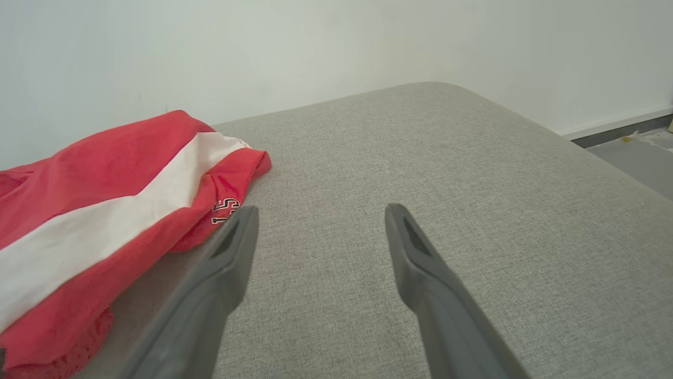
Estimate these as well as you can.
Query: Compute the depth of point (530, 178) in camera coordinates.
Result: About 270 mm.
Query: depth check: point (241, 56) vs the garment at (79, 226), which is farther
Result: Point (241, 56).
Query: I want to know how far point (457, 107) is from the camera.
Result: About 416 mm.
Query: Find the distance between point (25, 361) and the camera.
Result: About 134 mm.
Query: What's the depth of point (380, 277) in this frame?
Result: About 202 mm.
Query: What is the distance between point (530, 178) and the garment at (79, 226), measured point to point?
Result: About 325 mm.
